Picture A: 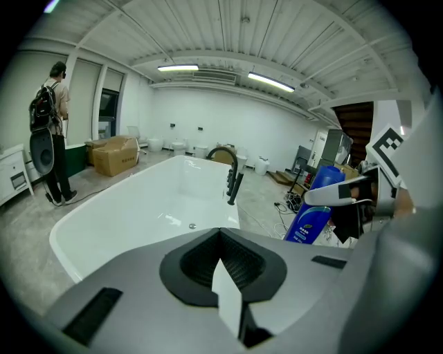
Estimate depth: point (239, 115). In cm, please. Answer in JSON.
{"value_cm": 322}
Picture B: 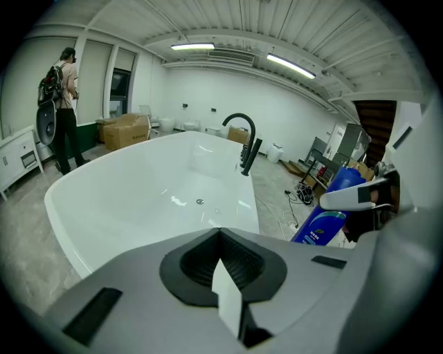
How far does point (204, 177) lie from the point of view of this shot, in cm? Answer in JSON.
{"value_cm": 126}
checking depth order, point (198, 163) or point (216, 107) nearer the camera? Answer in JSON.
{"value": "point (198, 163)"}
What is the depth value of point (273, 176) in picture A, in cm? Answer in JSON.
{"value_cm": 329}
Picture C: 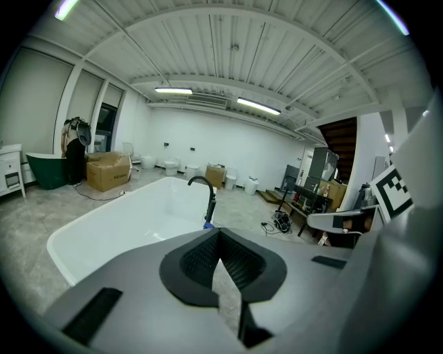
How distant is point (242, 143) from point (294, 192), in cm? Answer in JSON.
{"value_cm": 289}
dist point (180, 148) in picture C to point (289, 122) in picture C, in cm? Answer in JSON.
{"value_cm": 413}
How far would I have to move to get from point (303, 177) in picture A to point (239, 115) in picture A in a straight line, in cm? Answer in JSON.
{"value_cm": 340}
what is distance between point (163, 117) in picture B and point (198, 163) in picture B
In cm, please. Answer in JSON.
{"value_cm": 368}
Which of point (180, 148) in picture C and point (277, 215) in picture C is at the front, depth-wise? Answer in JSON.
{"value": "point (277, 215) in picture C"}
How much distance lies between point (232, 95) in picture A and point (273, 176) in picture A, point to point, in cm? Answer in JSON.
{"value_cm": 312}
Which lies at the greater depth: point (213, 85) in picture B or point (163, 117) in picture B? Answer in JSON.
{"value": "point (163, 117) in picture B"}
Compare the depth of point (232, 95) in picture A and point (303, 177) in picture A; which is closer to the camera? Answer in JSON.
{"value": "point (232, 95) in picture A"}
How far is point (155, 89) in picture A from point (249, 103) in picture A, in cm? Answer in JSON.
{"value_cm": 368}
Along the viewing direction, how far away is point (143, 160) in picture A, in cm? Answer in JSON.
{"value_cm": 243}
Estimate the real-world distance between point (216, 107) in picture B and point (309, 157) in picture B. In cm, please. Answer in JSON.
{"value_cm": 372}
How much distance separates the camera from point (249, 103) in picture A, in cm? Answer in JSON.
{"value_cm": 303}
